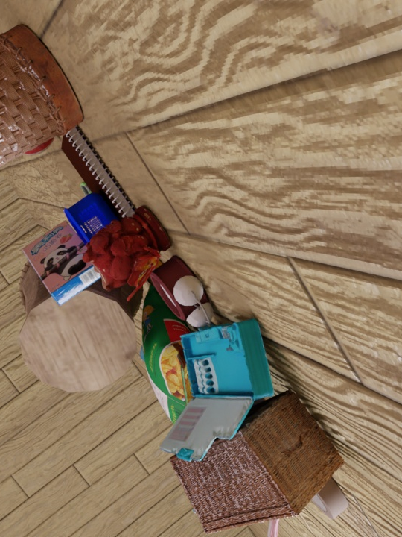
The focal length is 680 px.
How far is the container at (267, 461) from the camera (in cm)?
87.4
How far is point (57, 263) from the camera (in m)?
1.052
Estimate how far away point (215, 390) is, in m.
0.834
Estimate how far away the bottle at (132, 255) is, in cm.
92.1
